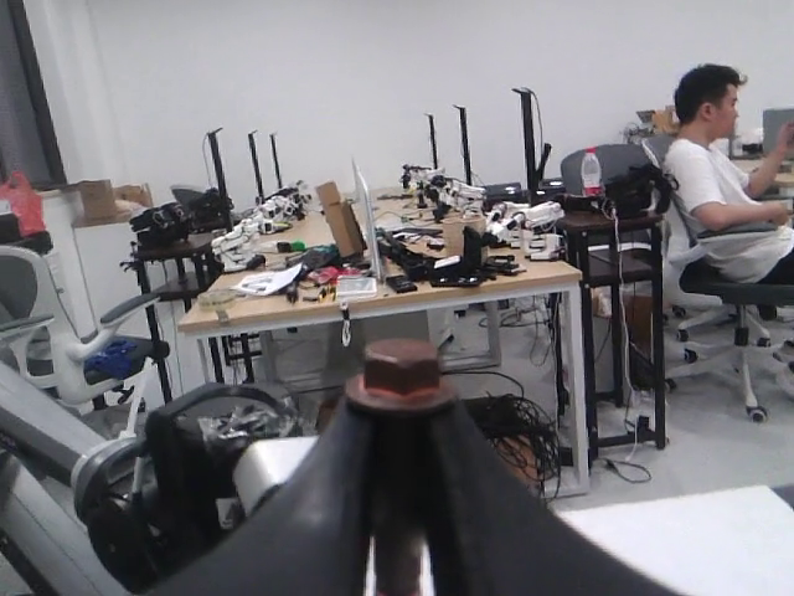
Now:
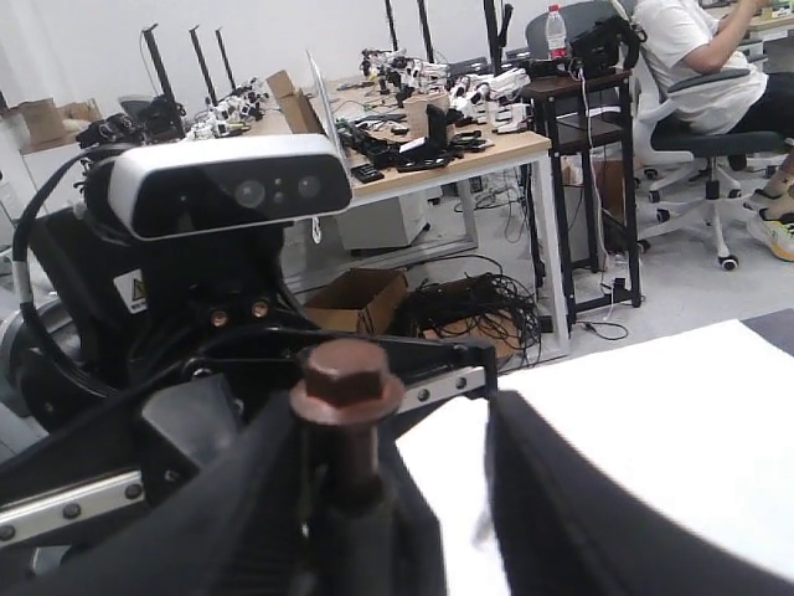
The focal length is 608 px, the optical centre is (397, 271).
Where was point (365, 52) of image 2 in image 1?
[406, 167]
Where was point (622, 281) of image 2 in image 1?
[646, 420]
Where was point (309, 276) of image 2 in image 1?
[328, 374]
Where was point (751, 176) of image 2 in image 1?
[781, 327]
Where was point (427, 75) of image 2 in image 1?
[464, 195]
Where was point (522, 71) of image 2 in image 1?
[557, 205]
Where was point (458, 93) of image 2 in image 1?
[494, 218]
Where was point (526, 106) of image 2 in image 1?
[559, 237]
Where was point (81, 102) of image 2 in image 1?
[135, 185]
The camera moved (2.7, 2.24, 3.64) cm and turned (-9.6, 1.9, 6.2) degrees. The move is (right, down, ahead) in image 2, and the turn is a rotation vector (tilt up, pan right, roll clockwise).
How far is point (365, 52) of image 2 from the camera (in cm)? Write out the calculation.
In image 1: (406, 167)
Lens distortion: small
Corrected for the turn = (406, 167) rotated by (9.6, -1.9, -6.2) degrees = (368, 59)
Parallax in y = 59 - 52 = 7 px, too small to triangulate
Depth ≈ 416.7 cm
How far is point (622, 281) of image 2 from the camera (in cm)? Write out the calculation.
In image 1: (646, 420)
Lens distortion: small
Corrected for the turn = (646, 420) rotated by (9.6, -1.9, -6.2) degrees = (626, 289)
Parallax in y = 289 - 281 = 8 px, too small to triangulate
Depth ≈ 233.0 cm
